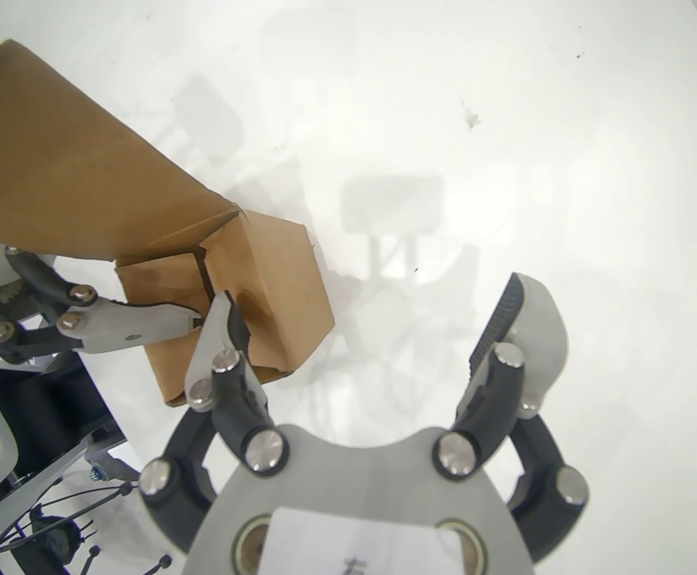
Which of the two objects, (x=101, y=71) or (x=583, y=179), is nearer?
(x=583, y=179)

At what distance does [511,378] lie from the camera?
0.07 m

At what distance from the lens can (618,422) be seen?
0.558 ft

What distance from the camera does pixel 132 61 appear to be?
19.6 centimetres

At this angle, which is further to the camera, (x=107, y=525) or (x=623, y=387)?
(x=107, y=525)

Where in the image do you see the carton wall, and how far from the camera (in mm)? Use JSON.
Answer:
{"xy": [272, 294], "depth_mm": 128}

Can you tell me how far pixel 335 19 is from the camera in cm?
17.0

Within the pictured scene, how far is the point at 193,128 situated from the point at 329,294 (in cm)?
16.8

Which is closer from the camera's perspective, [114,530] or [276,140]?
[276,140]

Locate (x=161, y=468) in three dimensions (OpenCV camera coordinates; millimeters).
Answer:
(-50, 51, 62)

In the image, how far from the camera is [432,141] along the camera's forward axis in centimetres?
16.9

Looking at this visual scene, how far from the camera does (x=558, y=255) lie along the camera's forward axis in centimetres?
16.5

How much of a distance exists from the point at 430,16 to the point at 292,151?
0.409 ft

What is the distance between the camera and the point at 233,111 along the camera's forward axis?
188 mm

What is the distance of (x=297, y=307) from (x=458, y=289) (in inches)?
4.24

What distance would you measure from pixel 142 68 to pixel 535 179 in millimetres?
313

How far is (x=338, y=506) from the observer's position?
0.05 m

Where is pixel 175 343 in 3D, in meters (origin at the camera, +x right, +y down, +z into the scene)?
(-0.098, 0.038, 0.138)
